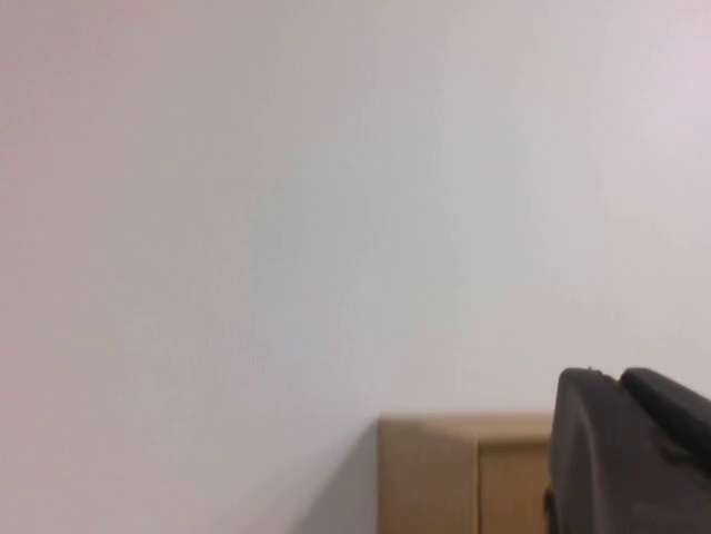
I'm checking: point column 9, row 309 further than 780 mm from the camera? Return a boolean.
False
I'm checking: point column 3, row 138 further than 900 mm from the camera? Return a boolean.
False
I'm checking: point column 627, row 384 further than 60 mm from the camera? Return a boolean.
True
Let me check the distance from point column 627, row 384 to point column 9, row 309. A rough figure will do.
About 382 mm.
